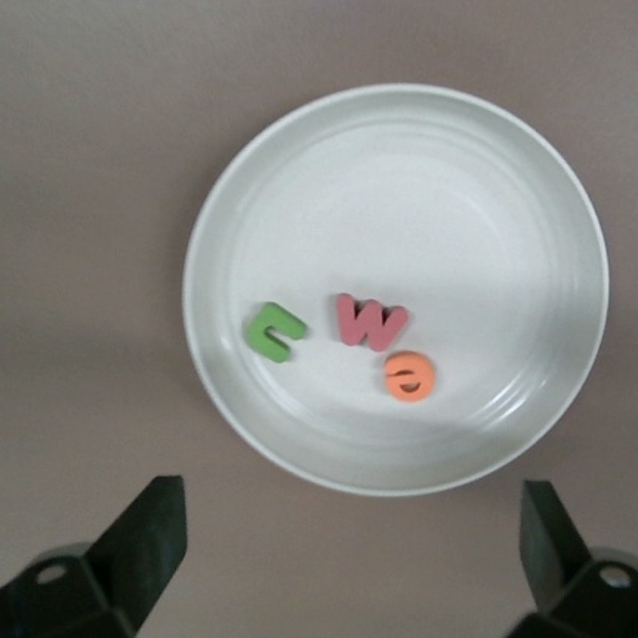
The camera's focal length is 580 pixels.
Let's figure out how wide the beige plate is. [cm] No need to be exact. Return JSON. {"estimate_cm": 20}
What's the 3D distance the brown table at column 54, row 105 to the beige plate at column 511, row 194 (cm)? No need to be exact. Return JSON. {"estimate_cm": 21}
